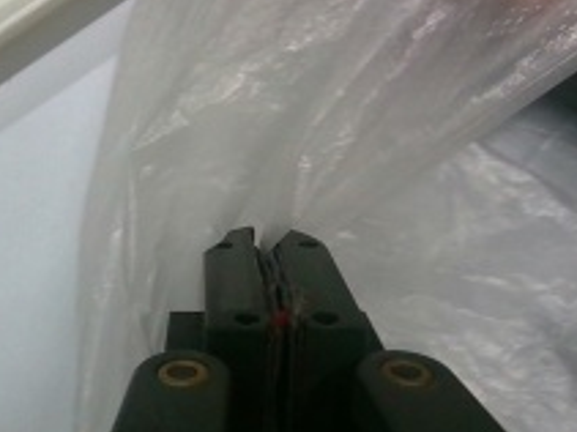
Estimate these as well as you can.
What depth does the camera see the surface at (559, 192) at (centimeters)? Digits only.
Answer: 12.1
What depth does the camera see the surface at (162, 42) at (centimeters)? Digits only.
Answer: 17.3
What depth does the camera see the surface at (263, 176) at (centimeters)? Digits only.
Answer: 14.3
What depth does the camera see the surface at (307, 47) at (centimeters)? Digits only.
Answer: 16.7
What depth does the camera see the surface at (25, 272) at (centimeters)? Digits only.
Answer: 14.6
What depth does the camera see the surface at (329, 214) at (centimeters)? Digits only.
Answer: 13.2
